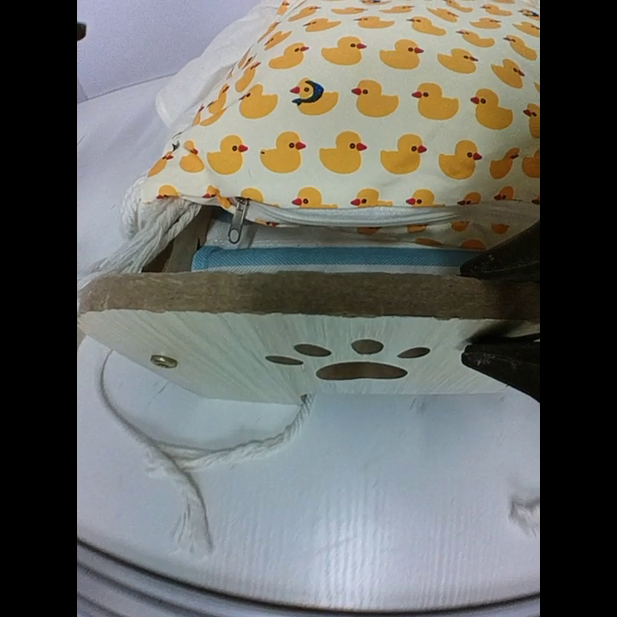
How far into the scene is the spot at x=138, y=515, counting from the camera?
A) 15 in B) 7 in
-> B
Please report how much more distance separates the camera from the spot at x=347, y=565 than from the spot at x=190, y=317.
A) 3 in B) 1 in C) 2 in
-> A
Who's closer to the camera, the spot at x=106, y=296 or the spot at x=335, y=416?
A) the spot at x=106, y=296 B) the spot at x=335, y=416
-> A
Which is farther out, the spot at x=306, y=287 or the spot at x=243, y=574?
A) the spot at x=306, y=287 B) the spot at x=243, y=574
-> B
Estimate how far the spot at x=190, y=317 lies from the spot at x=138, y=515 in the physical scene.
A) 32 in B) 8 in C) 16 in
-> B
